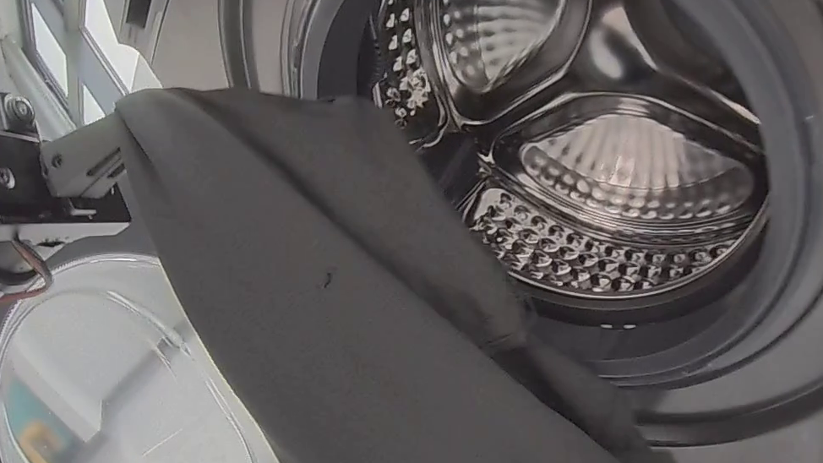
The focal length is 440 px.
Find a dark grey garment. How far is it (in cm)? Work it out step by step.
Pixel: (461, 459)
Endpoints: (273, 448), (496, 261)
Apparent span = sqrt((496 - 273)**2 + (448 - 261)**2) = 291 px
True span ~ 14.0 cm
Distance = focal length * true span / apparent span = 440 * 14.0 / 291 = 21.2 cm
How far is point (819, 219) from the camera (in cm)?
15.4
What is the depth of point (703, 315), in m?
0.263
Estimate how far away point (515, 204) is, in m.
0.582
